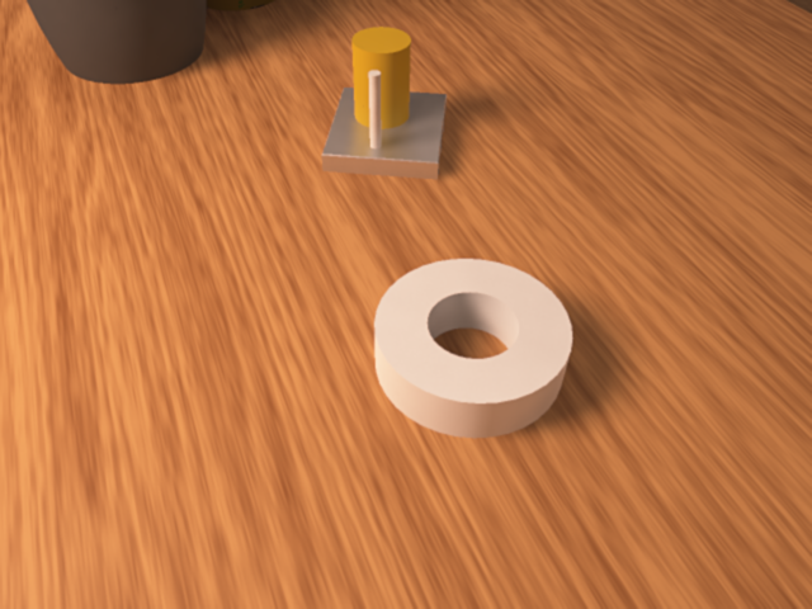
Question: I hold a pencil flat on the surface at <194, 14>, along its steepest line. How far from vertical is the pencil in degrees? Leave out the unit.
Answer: 8

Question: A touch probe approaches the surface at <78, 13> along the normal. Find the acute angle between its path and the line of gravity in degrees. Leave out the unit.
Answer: 85

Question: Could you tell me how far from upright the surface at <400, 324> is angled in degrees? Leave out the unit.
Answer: 90

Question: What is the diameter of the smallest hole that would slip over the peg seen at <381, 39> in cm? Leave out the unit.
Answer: 2.8

